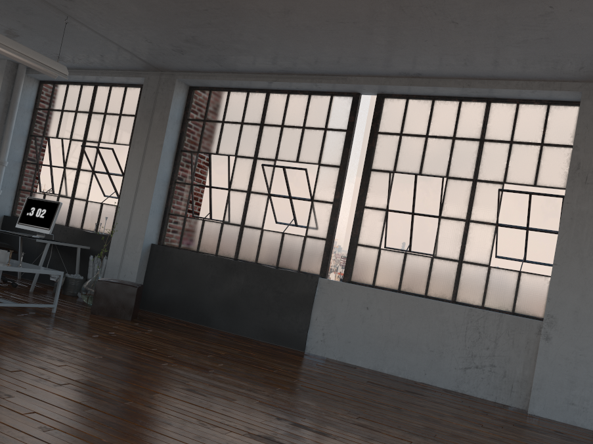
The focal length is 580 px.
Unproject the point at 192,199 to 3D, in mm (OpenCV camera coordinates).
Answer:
(-1438, -316, 8030)

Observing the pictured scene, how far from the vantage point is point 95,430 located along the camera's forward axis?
111 inches

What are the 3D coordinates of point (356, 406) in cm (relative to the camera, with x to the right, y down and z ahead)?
(46, 142, 443)

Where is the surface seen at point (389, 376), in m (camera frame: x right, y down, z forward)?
(0.99, 1.65, 6.18)

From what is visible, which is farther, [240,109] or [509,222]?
[240,109]

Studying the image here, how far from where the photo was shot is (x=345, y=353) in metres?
6.55

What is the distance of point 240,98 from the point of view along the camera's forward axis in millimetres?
7862

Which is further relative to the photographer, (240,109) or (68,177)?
(68,177)

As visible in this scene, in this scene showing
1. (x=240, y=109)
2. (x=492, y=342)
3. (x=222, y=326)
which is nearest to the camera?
(x=492, y=342)

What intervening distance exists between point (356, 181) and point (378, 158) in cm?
2949

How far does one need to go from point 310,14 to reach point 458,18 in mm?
1335

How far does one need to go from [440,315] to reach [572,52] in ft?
9.29

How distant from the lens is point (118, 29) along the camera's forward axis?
675 centimetres

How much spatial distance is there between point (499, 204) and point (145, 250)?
456 cm

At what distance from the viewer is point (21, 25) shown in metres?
7.26

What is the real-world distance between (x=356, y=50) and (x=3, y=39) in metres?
3.55

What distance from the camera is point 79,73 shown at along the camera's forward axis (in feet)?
28.8

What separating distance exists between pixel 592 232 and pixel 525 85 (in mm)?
1630

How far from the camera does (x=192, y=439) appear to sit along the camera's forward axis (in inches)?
116

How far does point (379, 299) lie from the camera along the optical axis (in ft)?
21.2

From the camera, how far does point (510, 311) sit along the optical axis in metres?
6.01

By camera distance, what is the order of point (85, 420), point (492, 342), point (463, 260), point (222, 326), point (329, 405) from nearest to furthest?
1. point (85, 420)
2. point (329, 405)
3. point (492, 342)
4. point (463, 260)
5. point (222, 326)
